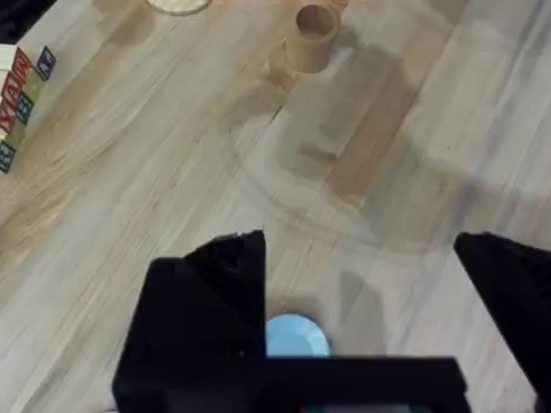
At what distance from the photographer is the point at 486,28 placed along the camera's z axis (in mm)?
557

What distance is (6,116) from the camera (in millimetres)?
429

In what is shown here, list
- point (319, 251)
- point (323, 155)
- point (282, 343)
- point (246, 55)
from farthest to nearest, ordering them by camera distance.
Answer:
1. point (246, 55)
2. point (323, 155)
3. point (319, 251)
4. point (282, 343)

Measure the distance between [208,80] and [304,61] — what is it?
0.388ft

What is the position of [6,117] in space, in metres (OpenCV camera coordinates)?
(-0.280, -0.092, 0.429)

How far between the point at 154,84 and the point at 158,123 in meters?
0.052

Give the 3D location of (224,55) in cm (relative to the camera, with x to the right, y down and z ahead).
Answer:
(-6.3, -18.7, 51.9)

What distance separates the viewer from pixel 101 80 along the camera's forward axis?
497mm

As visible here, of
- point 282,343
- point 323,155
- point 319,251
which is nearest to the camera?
point 282,343

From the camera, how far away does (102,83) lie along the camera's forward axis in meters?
0.496

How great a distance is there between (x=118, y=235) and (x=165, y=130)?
0.133 m

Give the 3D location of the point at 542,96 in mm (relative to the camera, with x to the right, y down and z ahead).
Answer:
(334, -137, 533)

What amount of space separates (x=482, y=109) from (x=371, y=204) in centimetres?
19.3

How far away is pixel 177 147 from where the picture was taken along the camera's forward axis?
47.9 centimetres

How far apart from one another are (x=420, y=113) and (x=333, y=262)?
216 millimetres

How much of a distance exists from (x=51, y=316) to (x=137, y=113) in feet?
0.789

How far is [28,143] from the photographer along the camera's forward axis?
467mm

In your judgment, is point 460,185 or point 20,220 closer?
point 20,220

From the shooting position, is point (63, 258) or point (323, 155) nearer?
point (63, 258)

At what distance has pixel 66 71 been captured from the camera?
497 millimetres

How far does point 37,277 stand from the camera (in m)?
0.426

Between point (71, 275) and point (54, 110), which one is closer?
point (71, 275)

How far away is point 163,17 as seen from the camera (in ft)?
1.732
